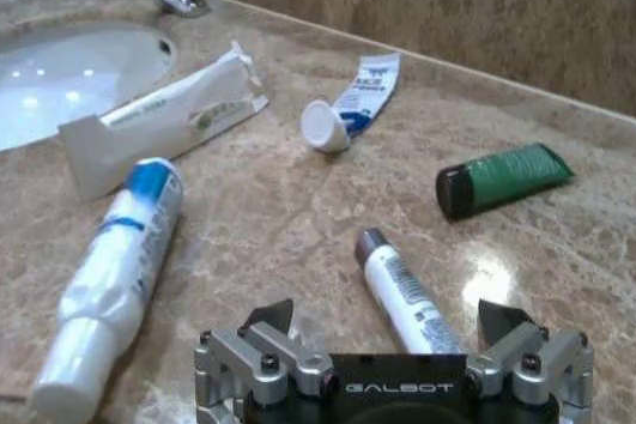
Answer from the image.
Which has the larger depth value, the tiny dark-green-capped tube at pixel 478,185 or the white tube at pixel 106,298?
The tiny dark-green-capped tube is the more distant one.

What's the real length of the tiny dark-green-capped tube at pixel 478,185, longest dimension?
It's 9.5 cm long.

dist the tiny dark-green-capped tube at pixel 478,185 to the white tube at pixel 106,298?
Approximately 22.1 cm.

